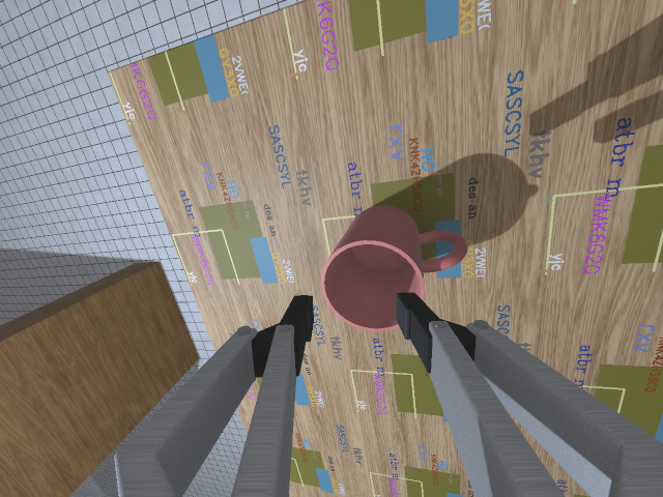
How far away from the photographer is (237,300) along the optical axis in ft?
1.29

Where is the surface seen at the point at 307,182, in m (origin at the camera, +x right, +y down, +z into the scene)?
(-0.027, -0.073, 0.303)

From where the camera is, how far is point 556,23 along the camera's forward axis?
206 millimetres

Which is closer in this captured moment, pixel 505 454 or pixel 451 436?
pixel 505 454

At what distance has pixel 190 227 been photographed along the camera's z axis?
0.37 meters

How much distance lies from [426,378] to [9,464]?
4.075 ft

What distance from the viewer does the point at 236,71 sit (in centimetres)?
27.8

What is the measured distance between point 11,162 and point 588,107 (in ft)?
6.84

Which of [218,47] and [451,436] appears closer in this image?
[218,47]

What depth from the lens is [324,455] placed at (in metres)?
0.48

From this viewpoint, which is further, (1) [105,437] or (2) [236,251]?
(1) [105,437]

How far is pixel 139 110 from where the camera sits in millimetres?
322

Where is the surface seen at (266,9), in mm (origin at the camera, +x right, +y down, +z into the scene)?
(-193, -710, 816)

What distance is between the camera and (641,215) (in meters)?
0.24

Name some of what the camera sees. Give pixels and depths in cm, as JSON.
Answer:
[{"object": "mug", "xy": [380, 269], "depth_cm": 31.4}]

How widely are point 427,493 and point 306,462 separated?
20.9 cm

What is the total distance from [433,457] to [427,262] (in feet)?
1.22

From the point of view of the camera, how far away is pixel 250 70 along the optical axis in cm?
27.5
